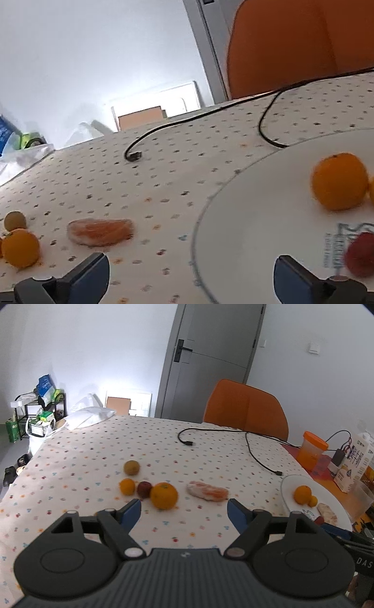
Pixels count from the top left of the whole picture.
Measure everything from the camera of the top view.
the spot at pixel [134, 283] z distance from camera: 0.25 m
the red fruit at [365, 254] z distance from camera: 0.18 m
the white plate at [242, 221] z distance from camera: 0.24 m
